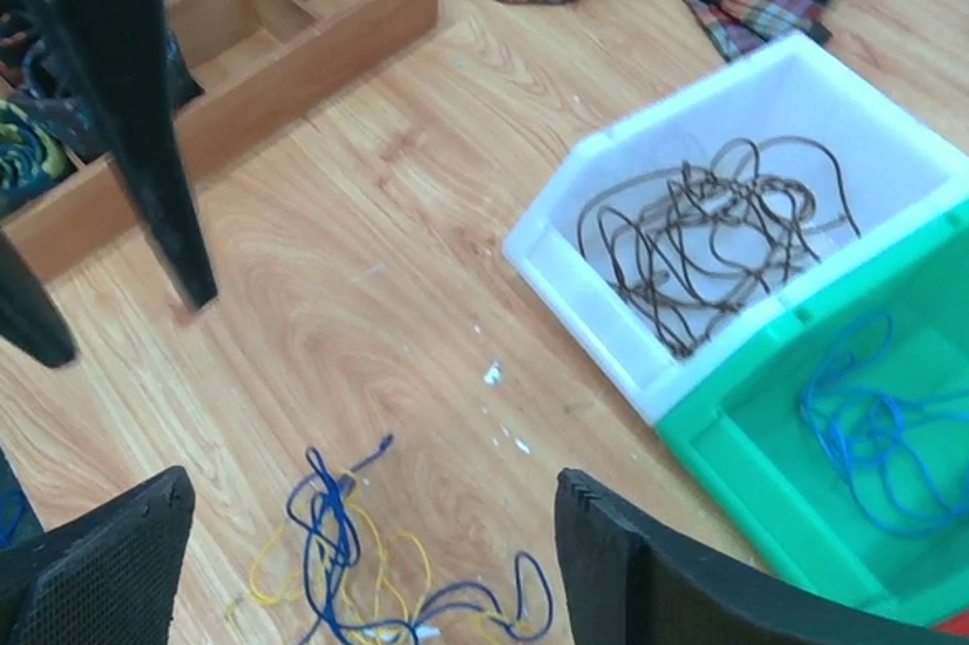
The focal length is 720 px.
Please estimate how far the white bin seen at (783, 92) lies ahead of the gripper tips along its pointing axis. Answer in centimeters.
~27.5 cm

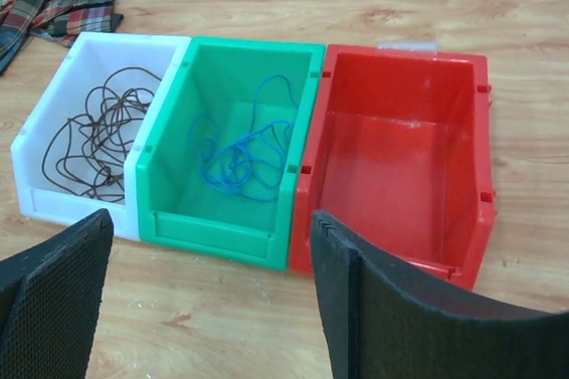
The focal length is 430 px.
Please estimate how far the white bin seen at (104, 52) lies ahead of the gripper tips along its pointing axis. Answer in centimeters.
~27.7 cm

